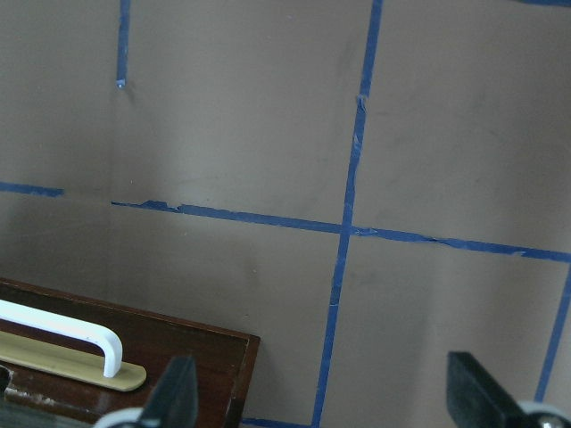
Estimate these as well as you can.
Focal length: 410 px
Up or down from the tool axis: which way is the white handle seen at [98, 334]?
Down.
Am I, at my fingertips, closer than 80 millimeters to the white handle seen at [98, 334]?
Nope.
